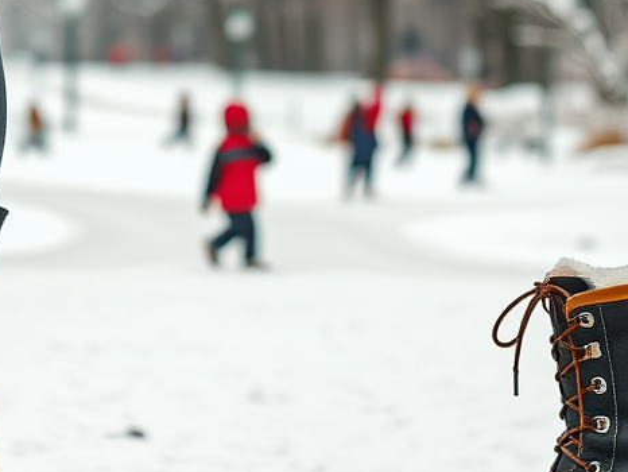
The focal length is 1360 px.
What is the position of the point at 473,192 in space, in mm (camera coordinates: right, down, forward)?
(2202, -611, 19050)

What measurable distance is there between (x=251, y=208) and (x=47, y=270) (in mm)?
1855

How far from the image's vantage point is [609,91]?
27.2 metres

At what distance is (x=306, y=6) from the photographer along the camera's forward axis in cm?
4861

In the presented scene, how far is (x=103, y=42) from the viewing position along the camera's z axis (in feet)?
188

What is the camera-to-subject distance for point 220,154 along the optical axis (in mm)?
10264

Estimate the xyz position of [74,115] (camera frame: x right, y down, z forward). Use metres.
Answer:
(-5.66, -2.86, 31.71)

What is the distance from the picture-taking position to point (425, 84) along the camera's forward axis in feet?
144

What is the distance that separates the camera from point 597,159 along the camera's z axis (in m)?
22.3

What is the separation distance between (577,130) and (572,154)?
559cm

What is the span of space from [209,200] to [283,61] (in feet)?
133

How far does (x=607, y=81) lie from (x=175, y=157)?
342 inches

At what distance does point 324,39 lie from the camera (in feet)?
171

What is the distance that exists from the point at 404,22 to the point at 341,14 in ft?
20.1

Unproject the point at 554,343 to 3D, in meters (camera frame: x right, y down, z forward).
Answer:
(0.35, 0.16, 2.02)

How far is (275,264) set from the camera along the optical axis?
33.0 ft

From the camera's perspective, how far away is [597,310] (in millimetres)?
1954

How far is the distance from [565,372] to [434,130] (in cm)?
3162
